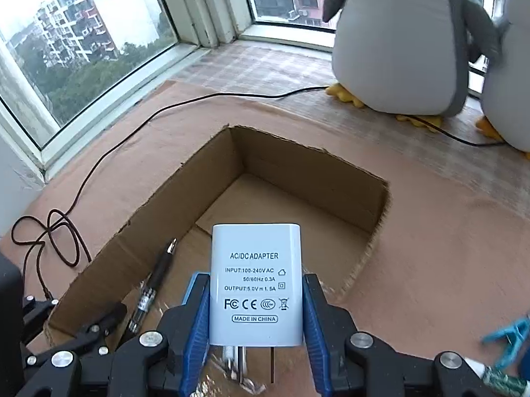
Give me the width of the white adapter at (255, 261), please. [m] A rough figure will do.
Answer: The white adapter at (255, 261): about 0.03 metres.
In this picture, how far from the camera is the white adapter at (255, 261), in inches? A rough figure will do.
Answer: I'd say 4 inches.
